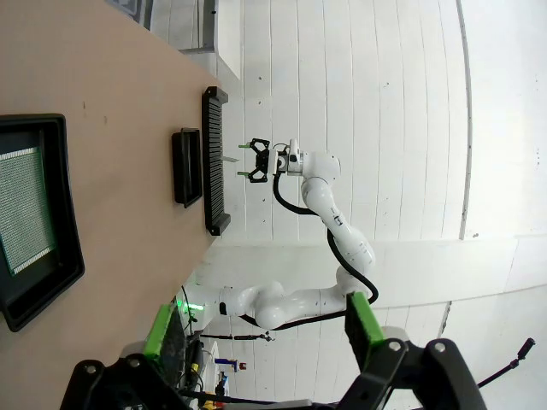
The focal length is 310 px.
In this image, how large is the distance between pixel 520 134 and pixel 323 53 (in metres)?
1.712

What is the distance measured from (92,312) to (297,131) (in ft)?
6.001

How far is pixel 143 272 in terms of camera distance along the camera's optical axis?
53.6 cm

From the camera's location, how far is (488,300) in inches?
86.73

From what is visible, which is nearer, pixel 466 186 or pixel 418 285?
pixel 466 186

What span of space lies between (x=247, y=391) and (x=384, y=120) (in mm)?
2590

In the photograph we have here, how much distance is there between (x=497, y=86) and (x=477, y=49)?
323 mm

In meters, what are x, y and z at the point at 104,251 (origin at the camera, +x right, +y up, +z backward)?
(-0.248, -0.062, -0.408)

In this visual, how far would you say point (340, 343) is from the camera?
2.367m

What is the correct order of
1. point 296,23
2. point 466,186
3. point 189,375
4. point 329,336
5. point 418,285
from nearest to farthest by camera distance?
point 189,375 < point 296,23 < point 466,186 < point 418,285 < point 329,336

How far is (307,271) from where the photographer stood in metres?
2.232

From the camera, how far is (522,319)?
2235 mm

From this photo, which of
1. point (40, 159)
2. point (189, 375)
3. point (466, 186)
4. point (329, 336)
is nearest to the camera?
point (40, 159)

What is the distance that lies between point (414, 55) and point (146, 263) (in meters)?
2.138

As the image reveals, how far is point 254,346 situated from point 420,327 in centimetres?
141.2

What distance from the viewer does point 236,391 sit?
255.8 cm

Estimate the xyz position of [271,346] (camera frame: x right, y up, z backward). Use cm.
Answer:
(-1.5, -114.7, -242.1)

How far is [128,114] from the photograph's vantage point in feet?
1.531

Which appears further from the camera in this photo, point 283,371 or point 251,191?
point 283,371

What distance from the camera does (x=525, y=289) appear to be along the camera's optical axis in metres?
2.168

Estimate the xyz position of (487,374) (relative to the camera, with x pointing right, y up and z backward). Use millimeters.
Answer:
(2294, -1767, -2387)

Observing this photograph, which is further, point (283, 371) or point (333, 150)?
point (283, 371)

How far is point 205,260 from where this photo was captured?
2272 mm
